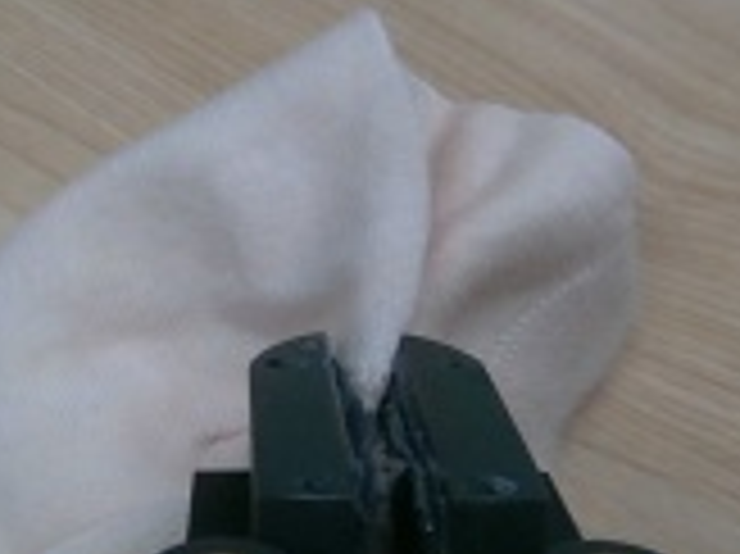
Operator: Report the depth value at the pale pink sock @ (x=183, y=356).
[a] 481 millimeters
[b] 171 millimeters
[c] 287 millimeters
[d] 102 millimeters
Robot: [d] 102 millimeters
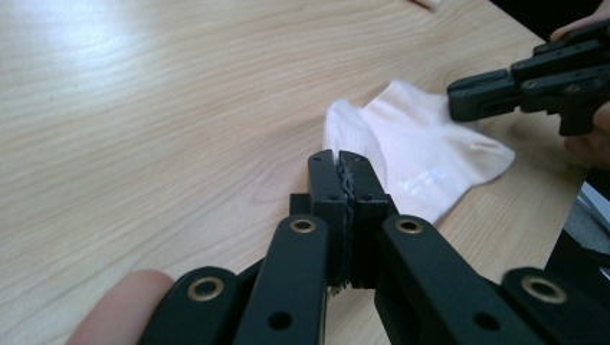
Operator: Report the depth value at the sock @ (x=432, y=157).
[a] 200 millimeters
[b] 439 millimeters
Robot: [a] 200 millimeters
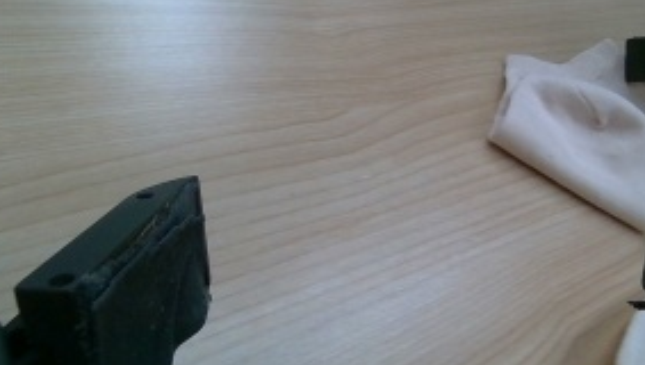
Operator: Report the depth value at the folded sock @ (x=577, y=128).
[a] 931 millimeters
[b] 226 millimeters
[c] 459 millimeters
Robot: [b] 226 millimeters
